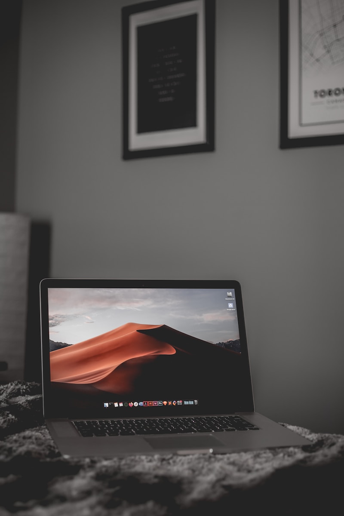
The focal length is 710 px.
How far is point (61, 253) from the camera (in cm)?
145.5
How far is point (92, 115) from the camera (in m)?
1.437
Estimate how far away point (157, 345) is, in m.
1.129
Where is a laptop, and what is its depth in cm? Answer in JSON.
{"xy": [149, 369], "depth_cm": 110.8}
